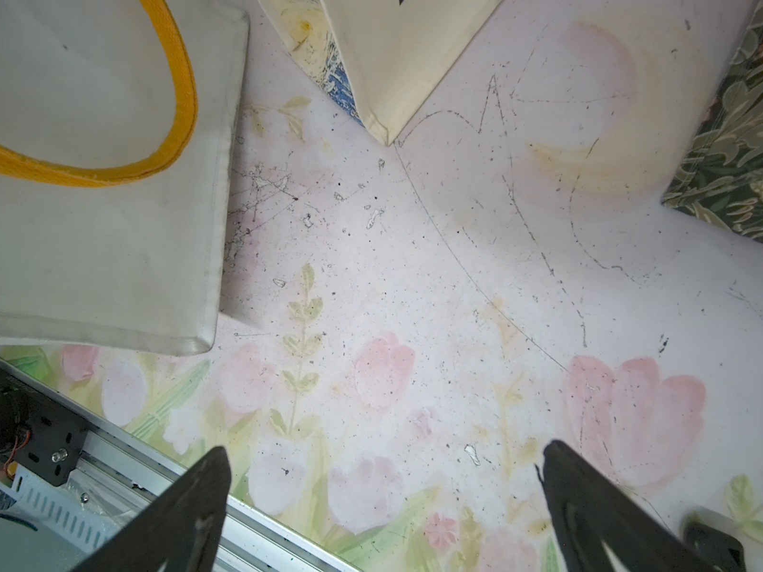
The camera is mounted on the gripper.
1. What's the distance from my viewpoint to the bag seen at (363,66), in centimetres?
23.4
2. wrist view, fingers at the bag seen at (363,66), up or down?
up
3. For the next grasp on the bag seen at (363,66), shift left or shift right?
left
